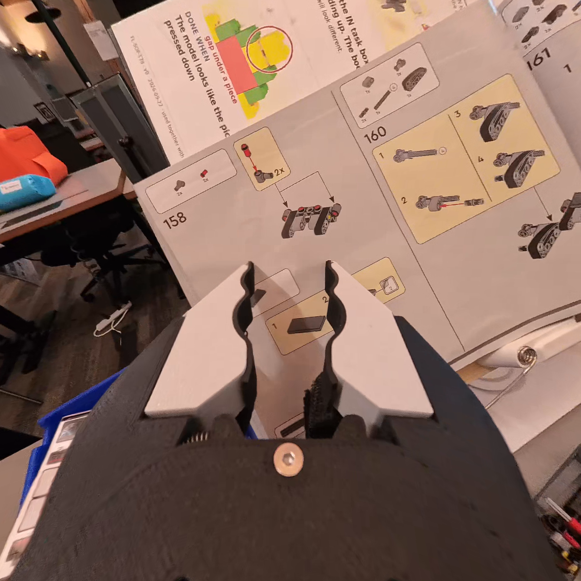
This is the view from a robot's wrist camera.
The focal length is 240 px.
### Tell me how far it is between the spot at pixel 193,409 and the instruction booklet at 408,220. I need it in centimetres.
roughly 15.1 cm

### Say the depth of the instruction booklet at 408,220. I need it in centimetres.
I'd say 15.0 cm.

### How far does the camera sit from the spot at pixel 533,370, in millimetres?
Close to 293 mm.

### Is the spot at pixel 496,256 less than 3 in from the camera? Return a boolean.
False

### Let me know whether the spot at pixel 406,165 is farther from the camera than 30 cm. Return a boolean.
False

